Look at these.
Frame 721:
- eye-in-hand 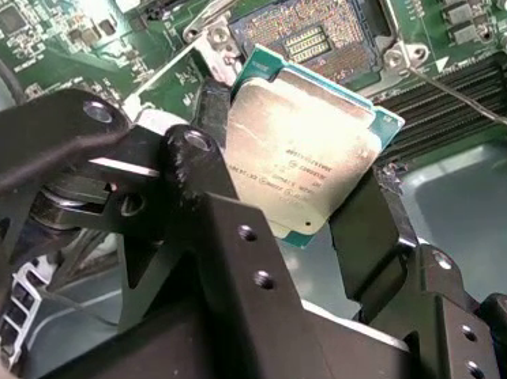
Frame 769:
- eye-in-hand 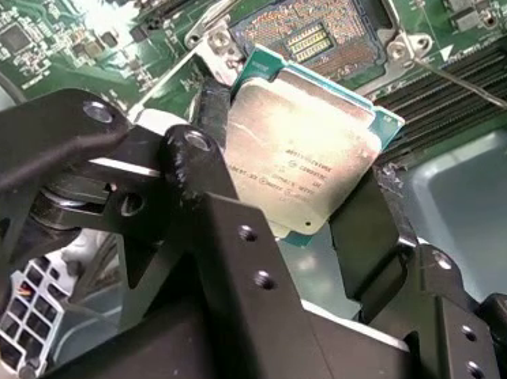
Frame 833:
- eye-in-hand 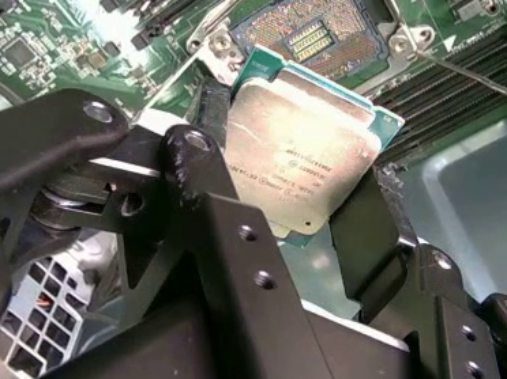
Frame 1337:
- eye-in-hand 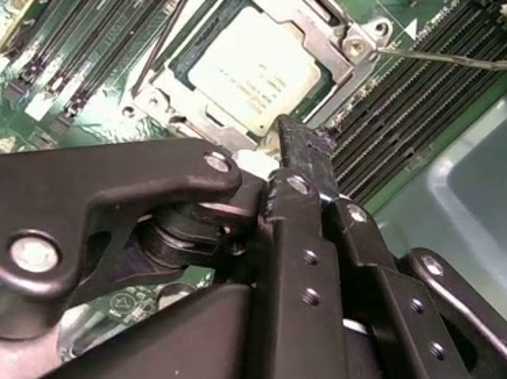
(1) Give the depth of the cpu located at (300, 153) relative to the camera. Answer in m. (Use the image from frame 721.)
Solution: Relative to the camera, the cpu located at (300, 153) sits at a depth of 0.147 m.
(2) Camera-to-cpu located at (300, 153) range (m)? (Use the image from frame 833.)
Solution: In camera coordinates, the cpu located at (300, 153) has a depth of 0.144 m.
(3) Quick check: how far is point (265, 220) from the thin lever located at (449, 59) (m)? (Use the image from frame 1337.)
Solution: In the real scene, point (265, 220) and the thin lever located at (449, 59) are separated by 0.123 m, point to point.
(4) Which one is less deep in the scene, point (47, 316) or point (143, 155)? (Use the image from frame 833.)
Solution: Point (47, 316) and point (143, 155) differ in depth, and the closer of them is point (143, 155).
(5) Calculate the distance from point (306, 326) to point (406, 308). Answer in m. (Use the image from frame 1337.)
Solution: The actual distance between point (306, 326) and point (406, 308) is close to 0.024 m.
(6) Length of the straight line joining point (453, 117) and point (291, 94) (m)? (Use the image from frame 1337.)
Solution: A string stretched from point (453, 117) to point (291, 94) would measure 0.073 m.
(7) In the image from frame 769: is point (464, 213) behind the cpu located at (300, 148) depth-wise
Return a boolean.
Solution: true
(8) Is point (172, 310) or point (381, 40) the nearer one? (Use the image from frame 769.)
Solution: Of point (172, 310) and point (381, 40), the shallower in depth is point (172, 310).
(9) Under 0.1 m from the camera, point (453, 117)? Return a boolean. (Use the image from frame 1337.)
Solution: false
